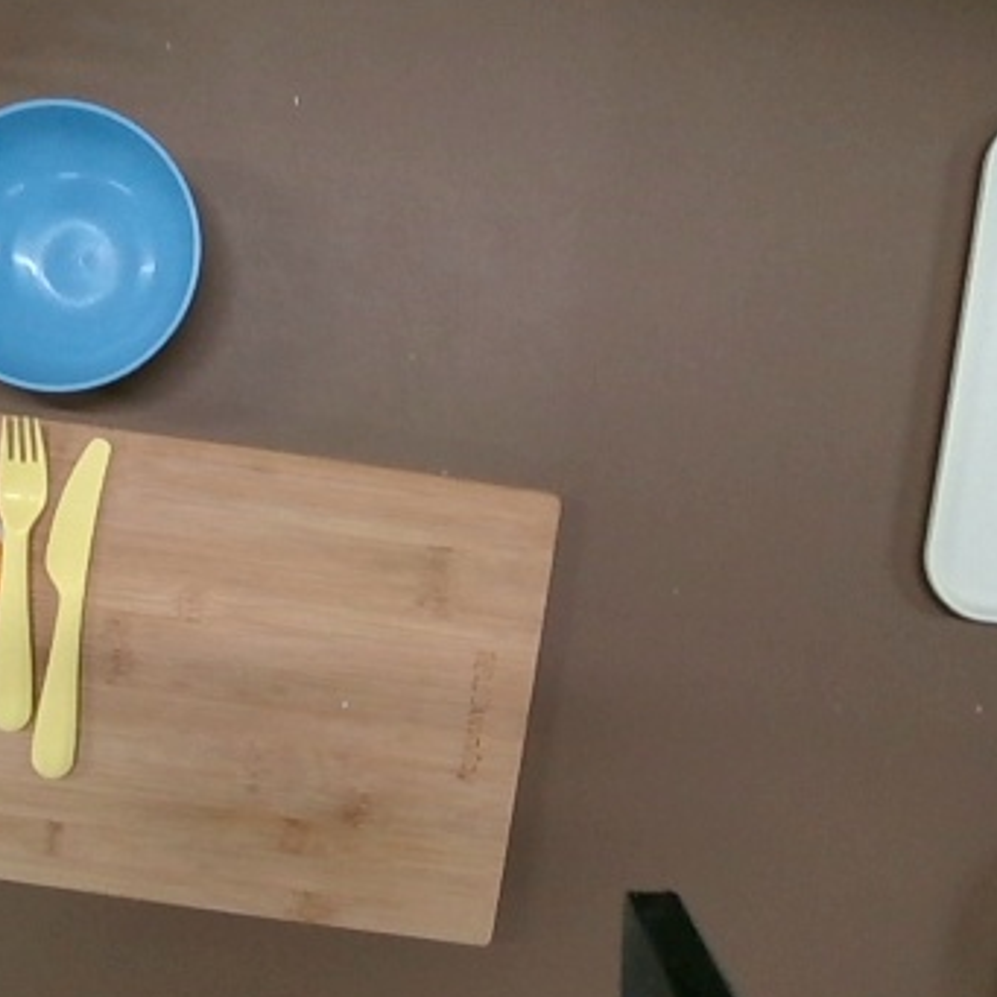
Q1. What's the spacing between the jaw tips and the cutting board @ x=317, y=630? Roughly is fine. Don't use digits.
A1. Four hundred twelve millimetres

